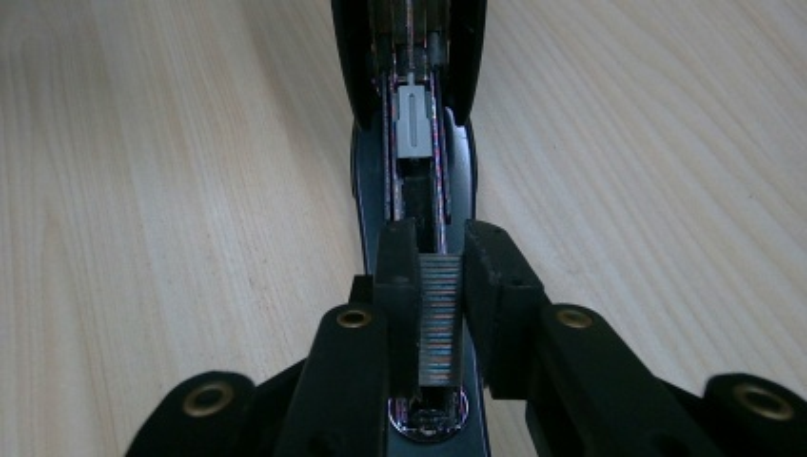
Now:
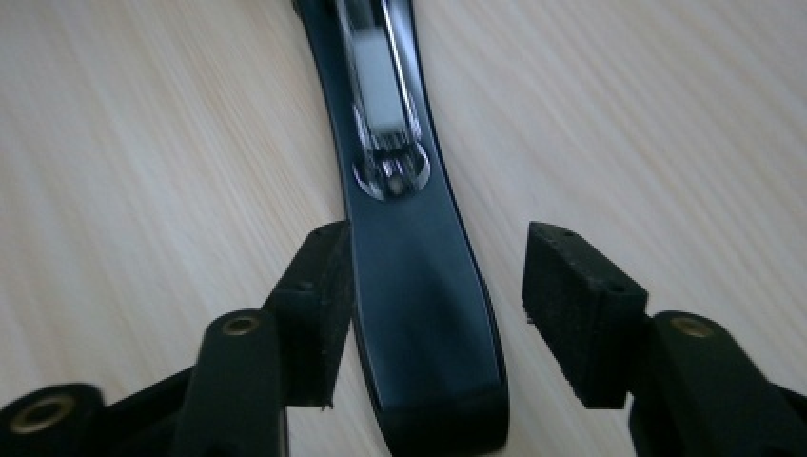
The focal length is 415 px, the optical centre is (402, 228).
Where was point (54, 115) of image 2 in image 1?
[104, 272]
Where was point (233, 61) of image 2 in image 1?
[284, 239]
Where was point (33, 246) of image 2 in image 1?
[55, 413]
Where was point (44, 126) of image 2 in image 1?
[93, 282]
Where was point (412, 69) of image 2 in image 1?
moved
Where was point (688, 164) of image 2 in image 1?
hidden
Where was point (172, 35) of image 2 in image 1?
[229, 202]
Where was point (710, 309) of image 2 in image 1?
out of view
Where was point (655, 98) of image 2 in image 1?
[729, 340]
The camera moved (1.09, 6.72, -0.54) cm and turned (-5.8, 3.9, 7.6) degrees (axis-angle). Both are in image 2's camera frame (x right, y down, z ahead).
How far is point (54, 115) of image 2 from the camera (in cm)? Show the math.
In image 1: (104, 272)
Lens distortion: small
Without the rotation = (104, 272) rotated by (5.8, -3.9, -7.6) degrees = (69, 274)
Disparity in y = 274 - 115 = 159 px
Pixels from centre = 274 - 228 = 46 px
Depth = (focal length * move down - pixels from centre * move ahead) / disparity = (415 * 6.72 - 46 * (-0.54)) / 159 = (2788.8 - (-24.84)) / 159 = 2813.64 / 159 = 17.7 cm
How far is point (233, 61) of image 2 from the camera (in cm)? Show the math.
In image 1: (284, 239)
Lens distortion: small
Without the rotation = (284, 239) rotated by (5.8, -3.9, -7.6) degrees = (253, 215)
Disparity in y = 215 - 61 = 154 px
Pixels from centre = 215 - 228 = -13 px
Depth = (focal length * move down - pixels from centre * move ahead) / disparity = (415 * 6.72 - (-13) * (-0.54)) / 154 = (2788.8 - 7.02) / 154 = 2781.78 / 154 = 18.1 cm
